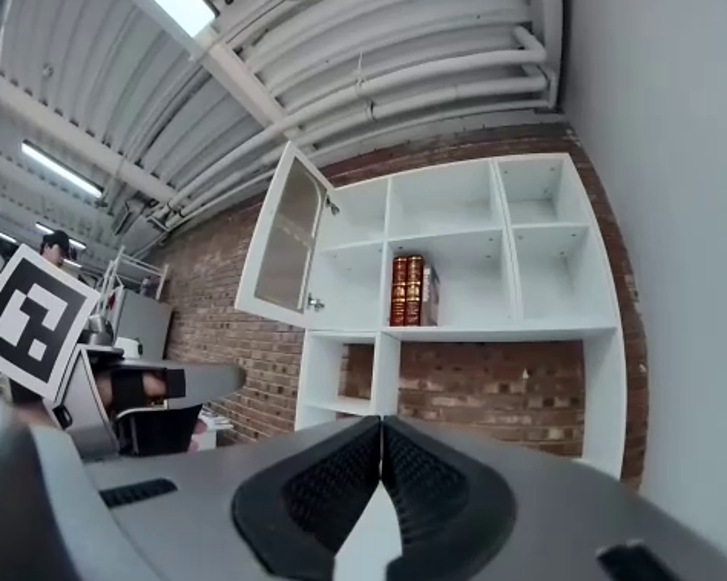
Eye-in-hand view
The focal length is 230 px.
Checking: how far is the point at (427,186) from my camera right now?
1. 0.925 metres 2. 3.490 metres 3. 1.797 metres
1
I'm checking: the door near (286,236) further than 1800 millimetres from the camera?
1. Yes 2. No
2
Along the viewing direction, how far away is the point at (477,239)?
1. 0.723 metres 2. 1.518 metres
1
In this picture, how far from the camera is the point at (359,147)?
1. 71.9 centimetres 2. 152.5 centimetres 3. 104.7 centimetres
2
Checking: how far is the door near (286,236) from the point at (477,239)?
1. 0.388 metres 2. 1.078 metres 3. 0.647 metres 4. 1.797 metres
3
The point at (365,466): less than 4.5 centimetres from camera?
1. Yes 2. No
2
